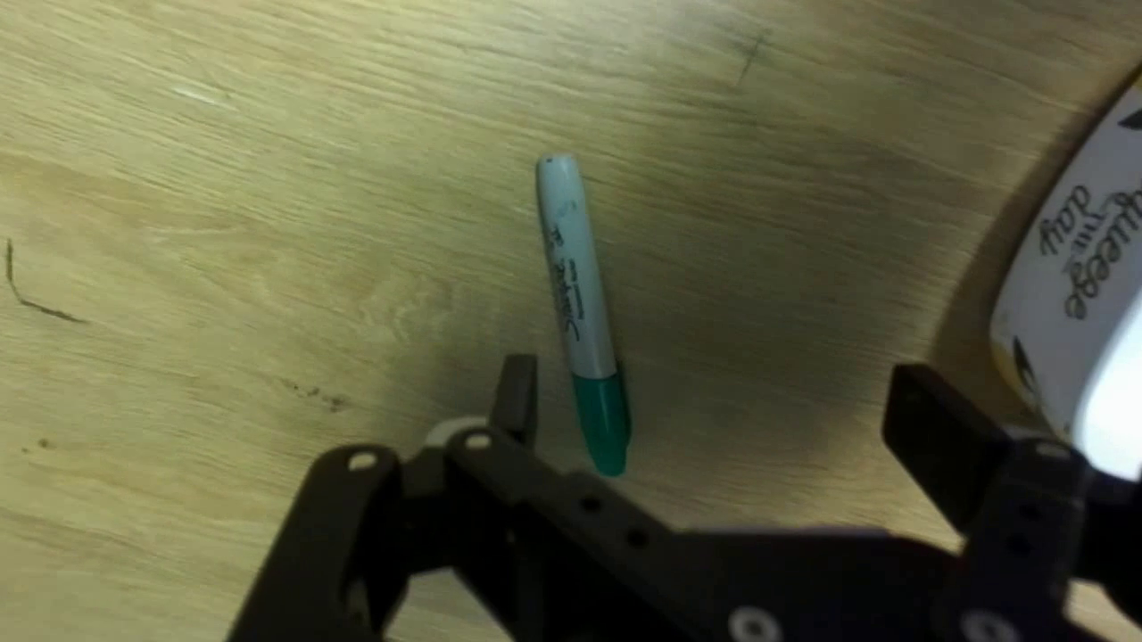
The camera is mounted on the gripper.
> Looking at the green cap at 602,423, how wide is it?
2.0 cm.
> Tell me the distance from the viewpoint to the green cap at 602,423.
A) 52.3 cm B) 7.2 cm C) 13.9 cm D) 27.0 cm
D) 27.0 cm
